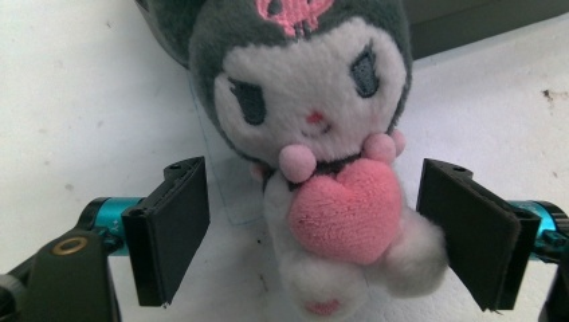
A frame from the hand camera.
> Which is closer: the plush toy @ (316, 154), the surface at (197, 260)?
plush toy @ (316, 154)
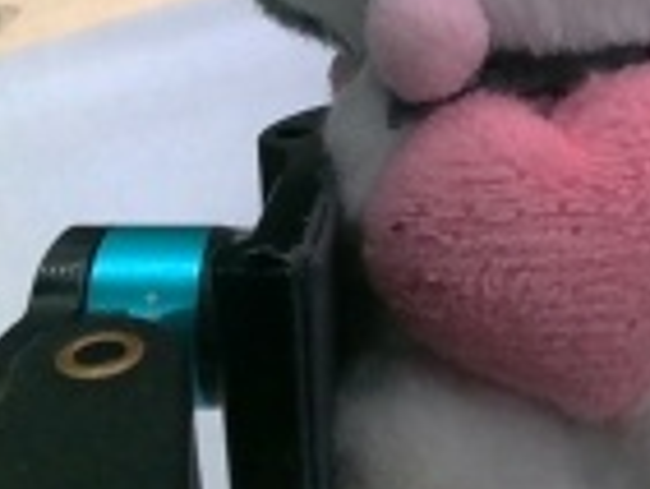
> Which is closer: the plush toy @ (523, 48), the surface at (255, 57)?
plush toy @ (523, 48)
